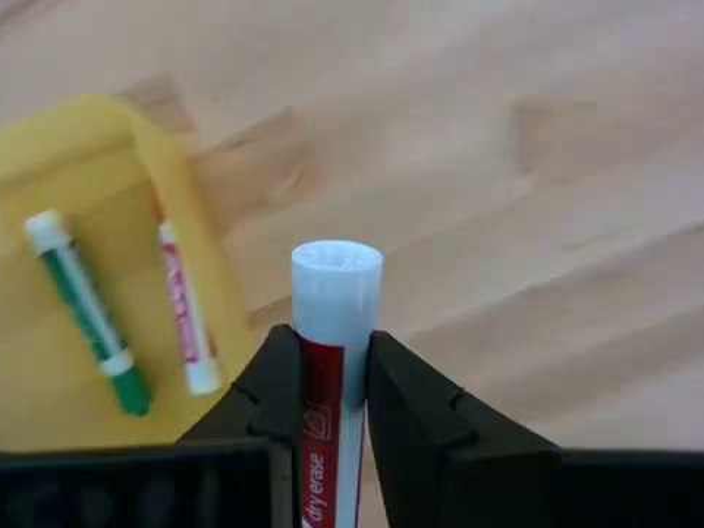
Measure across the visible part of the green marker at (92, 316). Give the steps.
Real size ≈ 12.0 cm
Edges: (38, 215), (144, 414)
Apparent size = sqrt((144 - 38)^2 + (414 - 215)^2) = 225 px
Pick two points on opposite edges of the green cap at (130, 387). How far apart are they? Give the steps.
Real size ≈ 2.7 cm
Edges: (123, 372), (144, 414)
Apparent size = sqrt((144 - 123)^2 + (414 - 372)^2) = 47 px
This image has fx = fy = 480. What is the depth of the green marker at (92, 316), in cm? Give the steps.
Depth = focal length * real size / apparent size = 480 * 12.0 / 225 = 25.6 cm
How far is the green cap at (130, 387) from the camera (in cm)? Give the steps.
Depth = focal length * real size / apparent size = 480 * 2.7 / 47 = 27.6 cm
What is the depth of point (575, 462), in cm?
3.7
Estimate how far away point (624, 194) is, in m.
0.233
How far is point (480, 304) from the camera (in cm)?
25.4
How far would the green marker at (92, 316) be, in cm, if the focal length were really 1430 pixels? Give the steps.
Depth = focal length * real size / apparent size = 1430 * 12.0 / 225 = 76.3 cm
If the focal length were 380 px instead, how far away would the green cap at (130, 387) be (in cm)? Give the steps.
Depth = focal length * real size / apparent size = 380 * 2.7 / 47 = 21.8 cm
